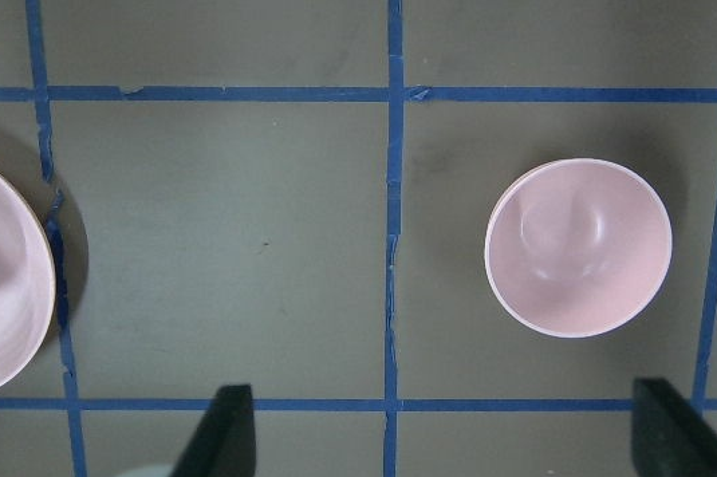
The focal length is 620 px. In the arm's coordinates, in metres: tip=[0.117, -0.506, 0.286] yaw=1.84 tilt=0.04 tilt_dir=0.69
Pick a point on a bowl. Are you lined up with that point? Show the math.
Bowl: pixel (4, 330)
Going straight down, the gripper lands at: (406, 197)
Gap right in the image: about -0.299 m
Gap up in the image: about -0.090 m
Image right, in the arm's axes = (cos(yaw), sin(yaw)) = (cos(1.84), sin(1.84)) = (-0.266, 0.964)
Image up, in the arm's axes = (-sin(yaw), cos(yaw)) = (-0.964, -0.266)
Move = gap right * image right + gap up * image up = -0.299 * (-0.266, 0.964) + (-0.090) * (-0.964, -0.266) = (0.166, -0.264) m
New position = tip + move = (0.117, -0.506) + (0.166, -0.264) = (0.283, -0.770) m
Length of the move = sqrt(0.166^2 + (-0.264)^2) = 0.312 m
Lined up (within 0.02 m)? 0.312 >= 0.02, so no
